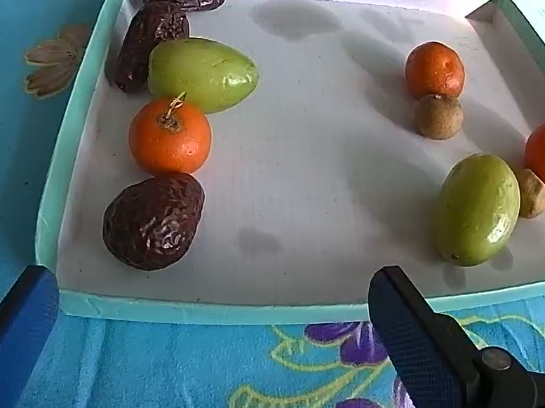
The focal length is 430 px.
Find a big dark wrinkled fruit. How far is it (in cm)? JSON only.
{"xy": [160, 21], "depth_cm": 22.5}
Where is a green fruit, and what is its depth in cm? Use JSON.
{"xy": [479, 195], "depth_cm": 15.0}
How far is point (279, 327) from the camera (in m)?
0.157
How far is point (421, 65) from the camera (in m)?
0.214
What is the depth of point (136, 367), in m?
0.146
